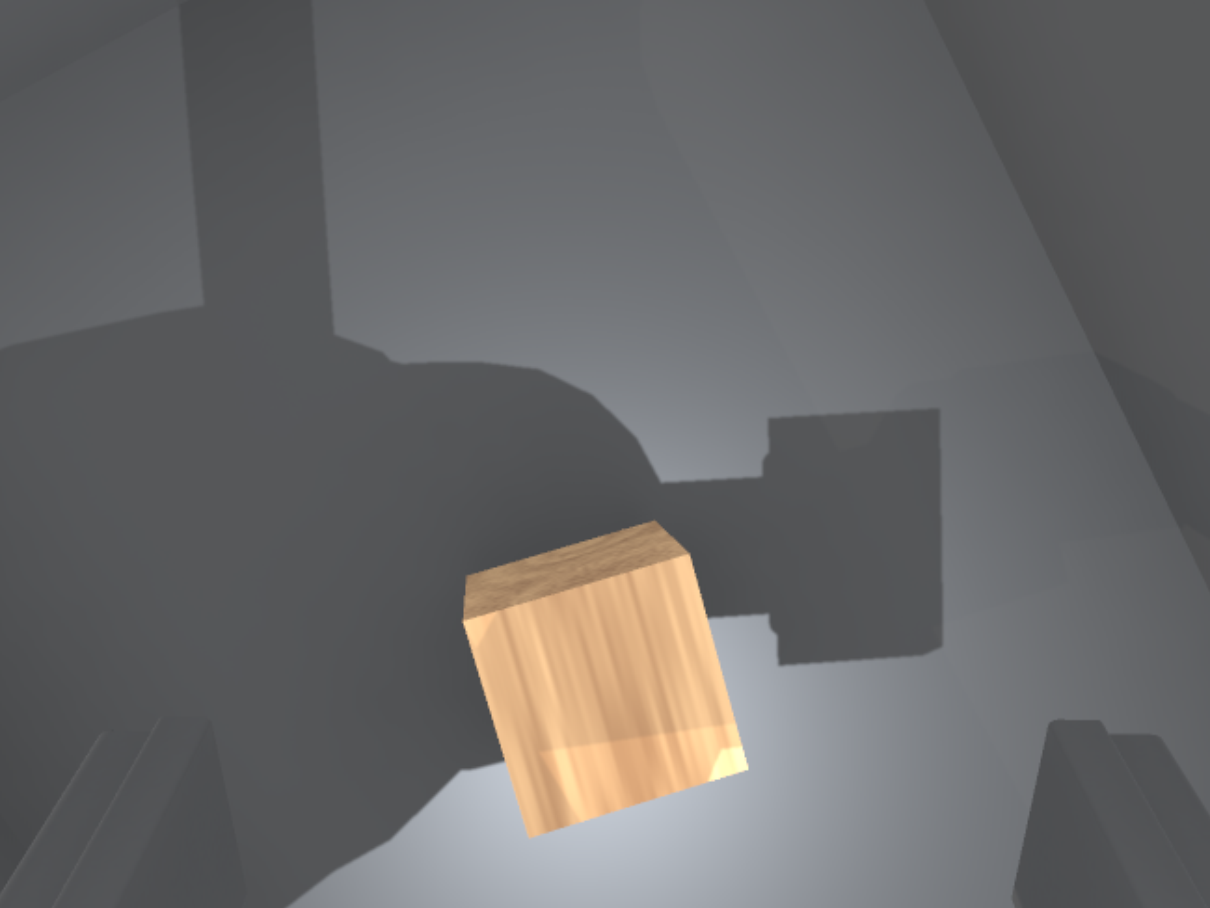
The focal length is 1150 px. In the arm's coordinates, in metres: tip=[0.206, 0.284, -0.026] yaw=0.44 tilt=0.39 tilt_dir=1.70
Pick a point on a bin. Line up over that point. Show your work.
Bin: at (591, 332)
Where the gripper would land: (603, 732)
Error right in the image ≈ 0.002 m
Error up in the image ≈ 0.054 m
Image right, in the arm's axes = (cos(yaw), sin(yaw)) = (cos(0.44), sin(0.44)) = (0.905, 0.426)
Image up, in the arm's axes = (-sin(yaw), cos(yaw)) = (-0.426, 0.905)
Move = error right * image right + error up * image up = 0.002 * (0.905, 0.426) + 0.054 * (-0.426, 0.905) = (-0.021, 0.050) m
Target = tip + move = (0.206, 0.284) + (-0.021, 0.050) = (0.185, 0.334) m
Length of the move = sqrt((-0.021)^2 + 0.050^2) = 0.054 m
Lined up to begin with (within 0.02 m)? 0.054 >= 0.02, so no
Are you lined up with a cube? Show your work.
Cube: at (600, 676)
Where the gripper would land: (603, 732)
Error right in the image ≈ 0.000 m
Error up in the image ≈ 0.008 m
Image right, in the arm's axes = (cos(yaw), sin(yaw)) = (cos(0.44), sin(0.44)) = (0.905, 0.426)
Image up, in the arm's axes = (-sin(yaw), cos(yaw)) = (-0.426, 0.905)
Move = error right * image right + error up * image up = 0.000 * (0.905, 0.426) + 0.008 * (-0.426, 0.905) = (-0.003, 0.007) m
Target = tip + move = (0.206, 0.284) + (-0.003, 0.007) = (0.203, 0.291) m
Length of the move = sqrt((-0.003)^2 + 0.007^2) = 0.008 m
Lined up (within 0.02 m)? 0.008 < 0.02, so yes
